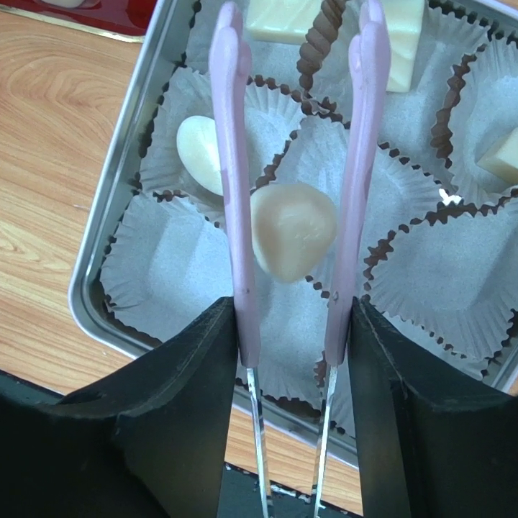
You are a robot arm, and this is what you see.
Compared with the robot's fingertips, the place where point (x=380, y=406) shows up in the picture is lower.
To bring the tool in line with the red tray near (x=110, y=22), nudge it left.
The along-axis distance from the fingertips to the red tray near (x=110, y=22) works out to 15 centimeters.
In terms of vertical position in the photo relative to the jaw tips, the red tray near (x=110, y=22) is further up.
